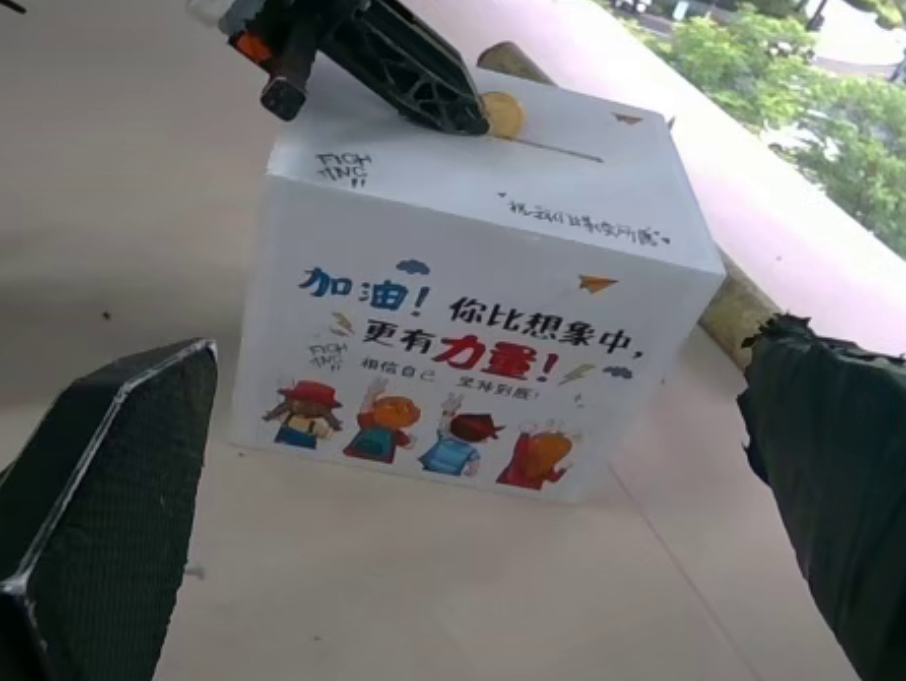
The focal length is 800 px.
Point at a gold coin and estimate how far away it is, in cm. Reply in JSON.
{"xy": [504, 112], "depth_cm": 33.7}
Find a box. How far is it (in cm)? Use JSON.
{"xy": [468, 305], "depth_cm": 31.5}
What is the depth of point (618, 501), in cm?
40.3
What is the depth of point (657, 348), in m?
0.323
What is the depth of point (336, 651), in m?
0.312
